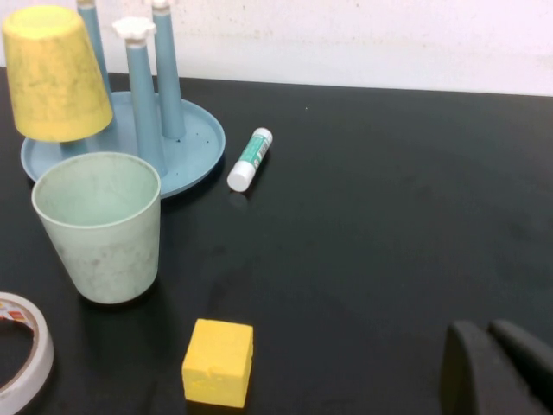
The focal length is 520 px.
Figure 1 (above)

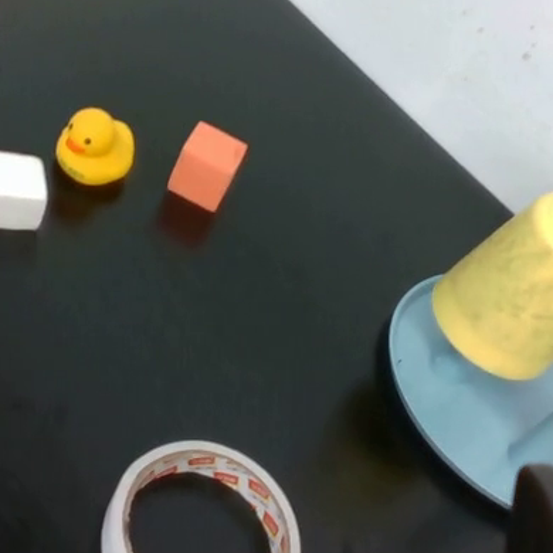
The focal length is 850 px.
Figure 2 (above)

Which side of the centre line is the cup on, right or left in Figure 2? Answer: right
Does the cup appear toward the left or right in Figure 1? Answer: left
